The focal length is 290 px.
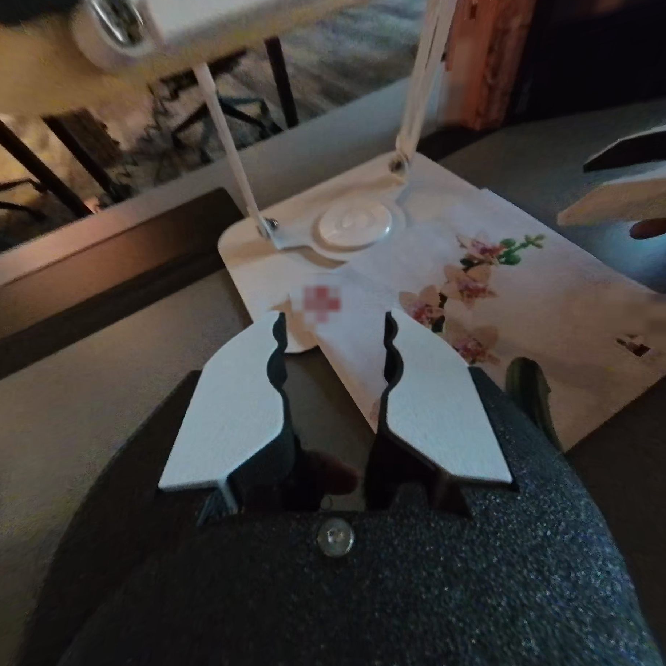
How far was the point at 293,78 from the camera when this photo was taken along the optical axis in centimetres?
228.8

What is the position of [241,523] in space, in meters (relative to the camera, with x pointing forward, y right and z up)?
(0.052, -0.016, -0.034)

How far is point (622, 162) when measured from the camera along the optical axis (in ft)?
0.603

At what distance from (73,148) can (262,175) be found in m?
1.583

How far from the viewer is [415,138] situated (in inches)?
9.30

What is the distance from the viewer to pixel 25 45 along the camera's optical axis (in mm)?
91

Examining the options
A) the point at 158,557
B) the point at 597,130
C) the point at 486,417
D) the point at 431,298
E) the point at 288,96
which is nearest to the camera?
the point at 158,557

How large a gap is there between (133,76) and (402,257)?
0.180 metres

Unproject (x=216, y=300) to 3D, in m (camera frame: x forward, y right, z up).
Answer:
(0.242, -0.096, 0.027)

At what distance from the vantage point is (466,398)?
8.0 cm

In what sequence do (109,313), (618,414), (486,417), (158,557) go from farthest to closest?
(109,313), (618,414), (486,417), (158,557)

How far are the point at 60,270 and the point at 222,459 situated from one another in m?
0.354

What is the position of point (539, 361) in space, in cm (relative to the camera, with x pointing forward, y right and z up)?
(17.2, 12.2, -1.7)

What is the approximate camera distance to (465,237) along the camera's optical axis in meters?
0.230

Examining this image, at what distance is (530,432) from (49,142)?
3.645m

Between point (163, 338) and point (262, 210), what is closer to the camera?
point (163, 338)

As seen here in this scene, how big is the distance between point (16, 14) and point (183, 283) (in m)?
0.184

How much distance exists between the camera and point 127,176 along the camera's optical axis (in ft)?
6.084

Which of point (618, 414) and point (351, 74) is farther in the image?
point (351, 74)

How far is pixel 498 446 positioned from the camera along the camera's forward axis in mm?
68

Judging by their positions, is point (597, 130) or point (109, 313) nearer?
point (109, 313)

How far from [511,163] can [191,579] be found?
1.169 feet

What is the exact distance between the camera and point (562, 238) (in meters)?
0.216
